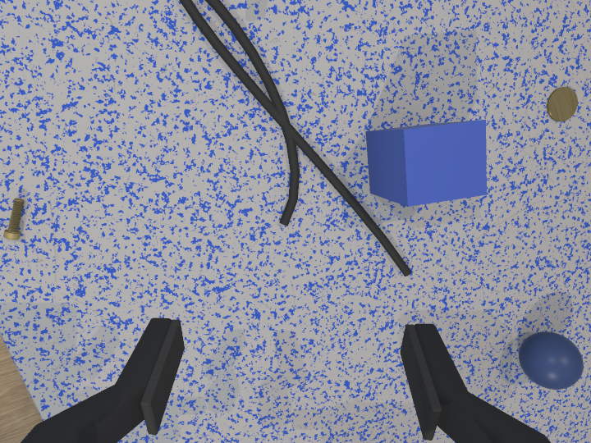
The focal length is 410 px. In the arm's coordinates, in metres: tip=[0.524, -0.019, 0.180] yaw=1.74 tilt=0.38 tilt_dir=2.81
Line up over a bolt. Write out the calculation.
Bolt: at (15, 221)
Where the gripper would land: (254, 237)
Gap right in the picture: about -0.133 m
Gap up in the picture: about 0.014 m
Picture right, in the arm's axes = (cos(yaw), sin(yaw)) = (cos(1.74), sin(1.74)) = (-0.168, 0.986)
Picture up, in the arm's axes = (-sin(yaw), cos(yaw)) = (-0.986, -0.168)
Move = gap right * picture right + gap up * picture up = -0.133 * (-0.168, 0.986) + 0.014 * (-0.986, -0.168) = (0.009, -0.133) m
New position = tip + move = (0.524, -0.019) + (0.009, -0.133) = (0.533, -0.152) m
Length of the move = sqrt(0.009^2 + (-0.133)^2) = 0.133 m
Lined up to begin with (within 0.02 m)? 0.133 >= 0.02, so no
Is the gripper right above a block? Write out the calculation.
Block: at (428, 162)
Where the gripper would land: (254, 237)
Gap right in the picture: about 0.085 m
Gap up in the picture: about 0.051 m
Picture right, in the arm's axes = (cos(yaw), sin(yaw)) = (cos(1.74), sin(1.74)) = (-0.168, 0.986)
Picture up, in the arm's axes = (-sin(yaw), cos(yaw)) = (-0.986, -0.168)
Move = gap right * picture right + gap up * picture up = 0.085 * (-0.168, 0.986) + 0.051 * (-0.986, -0.168) = (-0.065, 0.075) m
New position = tip + move = (0.524, -0.019) + (-0.065, 0.075) = (0.459, 0.056) m
Length of the move = sqrt((-0.065)^2 + 0.075^2) = 0.099 m
Lined up (within 0.02 m)? 0.099 >= 0.02, so no
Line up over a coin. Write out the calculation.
Coin: at (562, 104)
Where the gripper would land: (254, 237)
Gap right in the picture: about 0.209 m
Gap up in the picture: about 0.089 m
Picture right, in the arm's axes = (cos(yaw), sin(yaw)) = (cos(1.74), sin(1.74)) = (-0.168, 0.986)
Picture up, in the arm's axes = (-sin(yaw), cos(yaw)) = (-0.986, -0.168)
Move = gap right * picture right + gap up * picture up = 0.209 * (-0.168, 0.986) + 0.089 * (-0.986, -0.168) = (-0.123, 0.191) m
New position = tip + move = (0.524, -0.019) + (-0.123, 0.191) = (0.401, 0.172) m
Length of the move = sqrt((-0.123)^2 + 0.191^2) = 0.227 m
Lined up to begin with (within 0.02 m)? 0.227 >= 0.02, so no
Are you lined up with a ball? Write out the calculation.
Ball: at (551, 360)
Where the gripper would land: (254, 237)
Gap right in the picture: about 0.200 m
Gap up in the picture: about -0.083 m
Picture right, in the arm's axes = (cos(yaw), sin(yaw)) = (cos(1.74), sin(1.74)) = (-0.168, 0.986)
Picture up, in the arm's axes = (-sin(yaw), cos(yaw)) = (-0.986, -0.168)
Move = gap right * picture right + gap up * picture up = 0.200 * (-0.168, 0.986) + (-0.083) * (-0.986, -0.168) = (0.048, 0.211) m
New position = tip + move = (0.524, -0.019) + (0.048, 0.211) = (0.572, 0.192) m
Length of the move = sqrt(0.048^2 + 0.211^2) = 0.216 m
Lined up (within 0.02 m)? 0.216 >= 0.02, so no
